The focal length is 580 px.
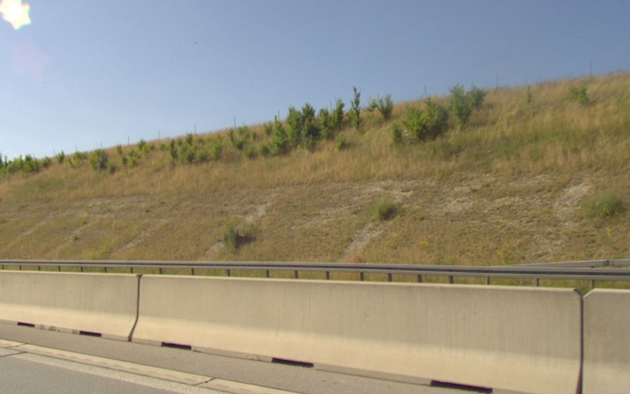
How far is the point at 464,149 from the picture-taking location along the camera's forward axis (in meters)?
34.8

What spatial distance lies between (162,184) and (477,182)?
26.8 meters

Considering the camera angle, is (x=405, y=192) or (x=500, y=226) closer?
(x=500, y=226)

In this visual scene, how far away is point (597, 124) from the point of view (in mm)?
32013

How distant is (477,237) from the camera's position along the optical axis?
25943mm

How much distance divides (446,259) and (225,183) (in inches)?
860

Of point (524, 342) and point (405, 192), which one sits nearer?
point (524, 342)

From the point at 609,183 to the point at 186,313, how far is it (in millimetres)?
23511

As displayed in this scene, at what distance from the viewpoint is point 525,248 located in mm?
24274

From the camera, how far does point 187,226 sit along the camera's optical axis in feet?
123

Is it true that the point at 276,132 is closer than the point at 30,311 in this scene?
No

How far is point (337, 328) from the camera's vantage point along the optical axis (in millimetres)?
6832

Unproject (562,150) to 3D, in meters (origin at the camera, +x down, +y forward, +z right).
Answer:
(-2.05, 30.59, 11.60)

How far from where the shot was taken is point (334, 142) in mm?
42815

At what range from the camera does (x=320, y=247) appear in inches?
1150

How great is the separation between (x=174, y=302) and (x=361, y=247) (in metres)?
20.3

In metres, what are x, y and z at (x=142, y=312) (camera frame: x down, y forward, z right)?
(1.71, 8.61, -2.63)

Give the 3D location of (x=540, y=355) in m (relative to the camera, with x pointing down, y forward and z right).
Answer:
(1.43, 5.74, 2.06)

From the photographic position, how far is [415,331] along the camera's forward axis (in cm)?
635

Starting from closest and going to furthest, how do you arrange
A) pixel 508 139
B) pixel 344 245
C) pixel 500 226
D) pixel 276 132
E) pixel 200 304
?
pixel 200 304
pixel 500 226
pixel 344 245
pixel 508 139
pixel 276 132

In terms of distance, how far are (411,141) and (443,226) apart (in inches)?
429

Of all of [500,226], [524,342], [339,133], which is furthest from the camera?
[339,133]

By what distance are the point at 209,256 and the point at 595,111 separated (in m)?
21.5
